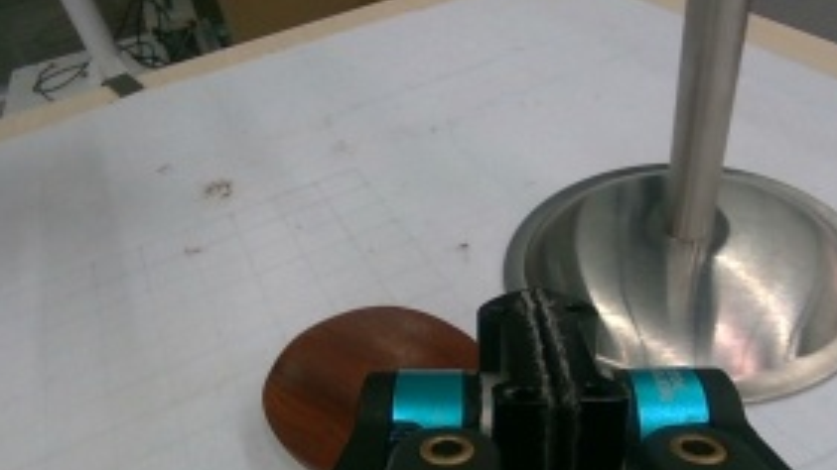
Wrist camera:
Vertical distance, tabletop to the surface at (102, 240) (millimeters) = 0
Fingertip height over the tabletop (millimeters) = 98
